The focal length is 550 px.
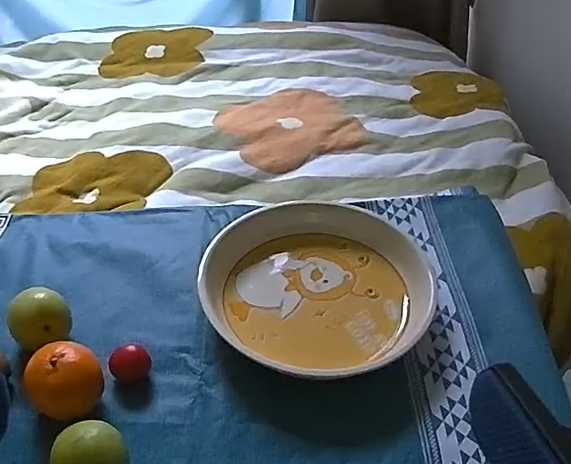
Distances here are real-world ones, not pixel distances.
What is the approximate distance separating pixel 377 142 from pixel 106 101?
1.925 ft

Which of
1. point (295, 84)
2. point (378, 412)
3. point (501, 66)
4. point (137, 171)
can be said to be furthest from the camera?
point (501, 66)

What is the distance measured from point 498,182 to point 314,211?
1.680 feet

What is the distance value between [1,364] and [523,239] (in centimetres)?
73.0

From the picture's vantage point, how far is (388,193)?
0.908 metres

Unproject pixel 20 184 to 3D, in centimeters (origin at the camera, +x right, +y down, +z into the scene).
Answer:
(-48.2, -8.6, 91.6)

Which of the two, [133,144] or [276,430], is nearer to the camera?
[276,430]

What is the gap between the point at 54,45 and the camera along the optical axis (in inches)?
51.49

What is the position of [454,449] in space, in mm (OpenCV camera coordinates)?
(128, 161, 372)

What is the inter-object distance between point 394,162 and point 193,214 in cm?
51.0

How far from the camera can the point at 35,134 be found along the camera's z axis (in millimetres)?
1046

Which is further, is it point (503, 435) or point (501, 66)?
point (501, 66)

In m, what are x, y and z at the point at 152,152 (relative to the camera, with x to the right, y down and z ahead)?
(-0.242, -0.145, 0.968)

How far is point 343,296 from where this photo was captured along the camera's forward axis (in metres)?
0.479

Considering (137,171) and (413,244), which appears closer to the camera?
(413,244)

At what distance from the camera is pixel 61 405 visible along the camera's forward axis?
356mm

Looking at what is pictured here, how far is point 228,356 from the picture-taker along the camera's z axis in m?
0.432

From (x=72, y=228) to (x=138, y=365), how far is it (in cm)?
21.2

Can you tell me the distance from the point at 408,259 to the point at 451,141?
579mm

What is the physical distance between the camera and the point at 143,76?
1210mm

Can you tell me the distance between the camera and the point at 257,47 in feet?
4.222

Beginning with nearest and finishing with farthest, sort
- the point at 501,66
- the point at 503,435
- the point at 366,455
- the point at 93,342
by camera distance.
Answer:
the point at 503,435, the point at 366,455, the point at 93,342, the point at 501,66

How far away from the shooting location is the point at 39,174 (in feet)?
3.067
